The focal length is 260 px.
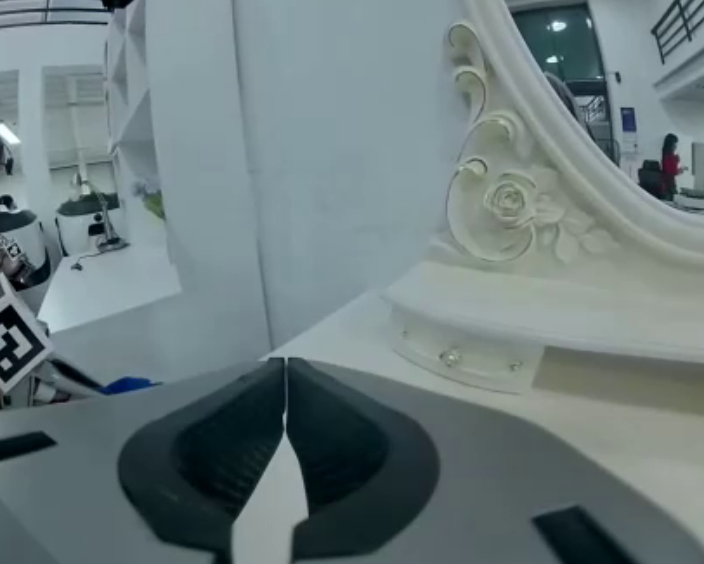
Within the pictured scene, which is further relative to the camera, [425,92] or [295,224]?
[295,224]

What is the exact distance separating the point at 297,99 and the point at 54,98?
3.677 metres

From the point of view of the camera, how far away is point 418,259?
1.487ft

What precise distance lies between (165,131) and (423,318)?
65.2cm

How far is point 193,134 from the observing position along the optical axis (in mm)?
492

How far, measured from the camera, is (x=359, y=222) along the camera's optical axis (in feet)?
1.639

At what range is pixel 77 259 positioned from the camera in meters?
0.809

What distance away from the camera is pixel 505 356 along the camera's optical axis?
0.874ft

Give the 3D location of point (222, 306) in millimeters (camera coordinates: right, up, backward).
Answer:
(-356, -79, -680)

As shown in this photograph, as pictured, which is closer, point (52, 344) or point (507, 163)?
point (507, 163)

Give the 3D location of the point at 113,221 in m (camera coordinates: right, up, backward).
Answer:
(-1.305, 0.290, -1.039)

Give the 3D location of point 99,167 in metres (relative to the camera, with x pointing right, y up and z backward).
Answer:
(-3.162, 1.358, -2.119)

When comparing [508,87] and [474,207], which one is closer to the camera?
[508,87]

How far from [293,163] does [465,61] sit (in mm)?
397

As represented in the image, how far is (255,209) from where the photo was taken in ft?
2.210

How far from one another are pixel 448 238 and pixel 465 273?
2.11 inches

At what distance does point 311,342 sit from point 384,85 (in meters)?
0.428

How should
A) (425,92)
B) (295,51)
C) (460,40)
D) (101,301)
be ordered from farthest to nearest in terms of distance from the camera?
(101,301)
(295,51)
(425,92)
(460,40)

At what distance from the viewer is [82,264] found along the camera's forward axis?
747 mm

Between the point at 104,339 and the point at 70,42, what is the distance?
300.5 cm

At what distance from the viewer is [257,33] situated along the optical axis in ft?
1.456

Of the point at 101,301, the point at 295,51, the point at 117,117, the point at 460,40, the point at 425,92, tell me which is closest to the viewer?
the point at 460,40

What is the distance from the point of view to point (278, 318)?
0.774m
